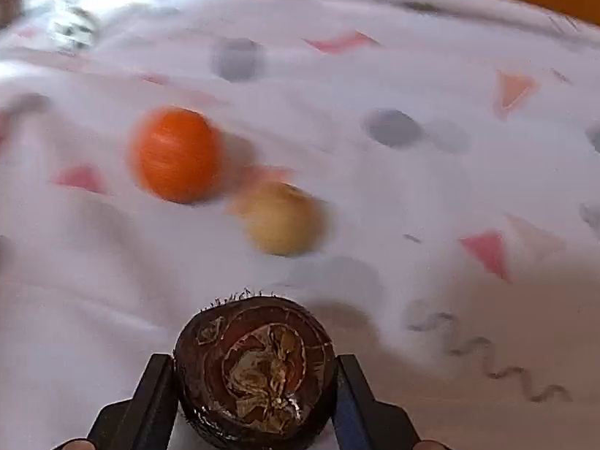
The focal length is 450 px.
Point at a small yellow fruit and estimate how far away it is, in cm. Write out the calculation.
Location: (283, 218)
Edges: (245, 202), (318, 239)
Size in the image = sqrt((318 - 245)^2 + (239 - 202)^2) = 82 px
Physical size: about 3.0 cm
Distance from the camera = focal length * physical size / size in the image = 450 * 3.0 / 82 = 16.5 cm
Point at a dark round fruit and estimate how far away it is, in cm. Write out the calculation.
Location: (251, 363)
Edges: (179, 395), (334, 365)
Size in the image = sqrt((334 - 179)^2 + (395 - 365)^2) = 158 px
Physical size: about 3.8 cm
Distance from the camera = focal length * physical size / size in the image = 450 * 3.8 / 158 = 10.8 cm
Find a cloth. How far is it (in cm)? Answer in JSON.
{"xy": [576, 254], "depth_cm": 16.2}
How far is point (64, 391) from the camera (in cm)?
13.5
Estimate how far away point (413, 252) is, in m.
0.169
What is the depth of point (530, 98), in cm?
20.7
